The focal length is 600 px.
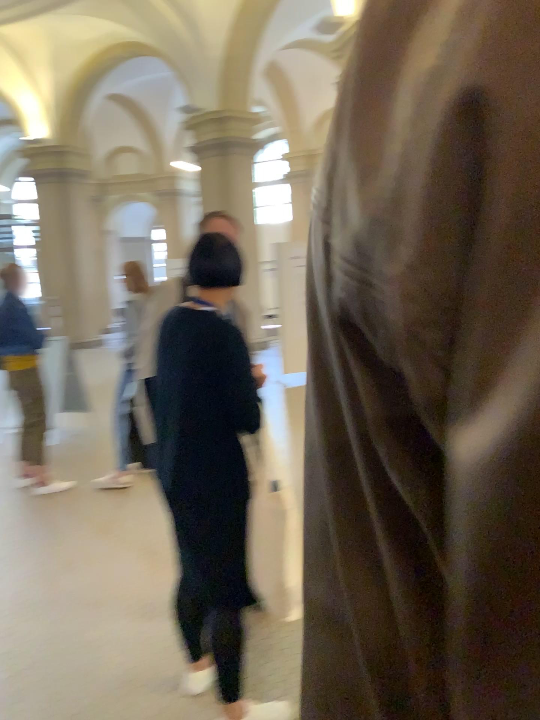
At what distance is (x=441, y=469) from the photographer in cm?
17

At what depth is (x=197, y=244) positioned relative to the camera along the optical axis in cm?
190

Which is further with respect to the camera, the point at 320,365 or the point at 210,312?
the point at 210,312

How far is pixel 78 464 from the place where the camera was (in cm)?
497

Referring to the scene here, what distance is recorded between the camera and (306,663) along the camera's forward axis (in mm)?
315

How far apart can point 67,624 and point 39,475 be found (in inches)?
78.5

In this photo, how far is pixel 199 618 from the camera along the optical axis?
200 centimetres

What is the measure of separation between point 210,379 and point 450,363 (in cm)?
161

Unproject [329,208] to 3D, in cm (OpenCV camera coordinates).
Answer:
(2, -5, 20)

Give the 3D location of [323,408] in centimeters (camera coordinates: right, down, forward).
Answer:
(2, 2, 26)

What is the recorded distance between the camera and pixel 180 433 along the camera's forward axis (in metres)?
1.84

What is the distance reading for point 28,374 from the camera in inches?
171

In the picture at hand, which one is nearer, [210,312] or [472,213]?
[472,213]

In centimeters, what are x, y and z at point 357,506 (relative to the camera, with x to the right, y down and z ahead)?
(3, 6, 24)

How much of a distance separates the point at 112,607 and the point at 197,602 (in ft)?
3.16

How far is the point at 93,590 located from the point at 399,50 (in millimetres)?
3134

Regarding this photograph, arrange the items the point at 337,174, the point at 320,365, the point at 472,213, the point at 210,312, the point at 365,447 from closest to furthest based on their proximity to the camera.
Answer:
the point at 472,213 < the point at 337,174 < the point at 365,447 < the point at 320,365 < the point at 210,312

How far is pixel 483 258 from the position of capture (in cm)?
17

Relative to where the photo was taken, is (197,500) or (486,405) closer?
(486,405)

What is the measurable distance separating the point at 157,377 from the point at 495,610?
1.81 meters

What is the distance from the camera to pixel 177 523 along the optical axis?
194cm

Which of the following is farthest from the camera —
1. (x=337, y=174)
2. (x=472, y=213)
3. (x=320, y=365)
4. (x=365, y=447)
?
(x=320, y=365)

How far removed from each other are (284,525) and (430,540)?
174 cm
